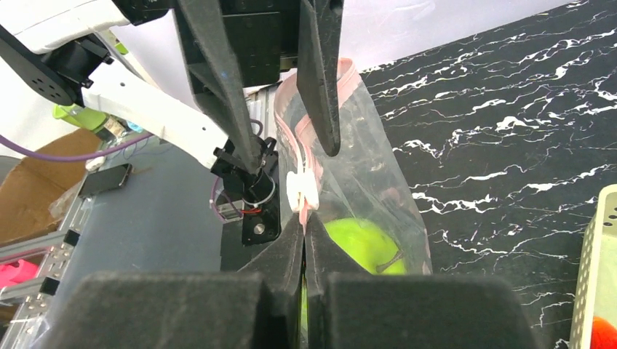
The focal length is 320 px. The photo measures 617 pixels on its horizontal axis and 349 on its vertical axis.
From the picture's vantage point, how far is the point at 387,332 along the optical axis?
0.030 meters

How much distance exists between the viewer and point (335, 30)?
0.563 feet

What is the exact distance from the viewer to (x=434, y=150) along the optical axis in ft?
1.715

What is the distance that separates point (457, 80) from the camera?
59.8 centimetres

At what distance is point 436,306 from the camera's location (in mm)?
31

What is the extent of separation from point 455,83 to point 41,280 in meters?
0.903

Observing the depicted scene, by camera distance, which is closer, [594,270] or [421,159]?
[594,270]

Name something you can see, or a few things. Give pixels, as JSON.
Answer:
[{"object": "white slider", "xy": [300, 190]}]

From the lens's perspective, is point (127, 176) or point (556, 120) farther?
point (127, 176)

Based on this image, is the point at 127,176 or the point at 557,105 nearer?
the point at 557,105

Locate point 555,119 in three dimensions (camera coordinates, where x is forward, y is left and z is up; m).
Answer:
(0.480, -0.380, 0.090)

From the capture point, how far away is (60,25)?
323mm

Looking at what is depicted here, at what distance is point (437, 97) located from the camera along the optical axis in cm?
58.9

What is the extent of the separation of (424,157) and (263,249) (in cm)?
30.8

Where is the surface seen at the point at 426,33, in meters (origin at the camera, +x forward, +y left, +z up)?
(0.677, -0.253, 0.313)

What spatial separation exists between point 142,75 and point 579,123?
846 millimetres

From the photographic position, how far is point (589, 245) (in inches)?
12.69

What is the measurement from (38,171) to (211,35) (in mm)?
1447
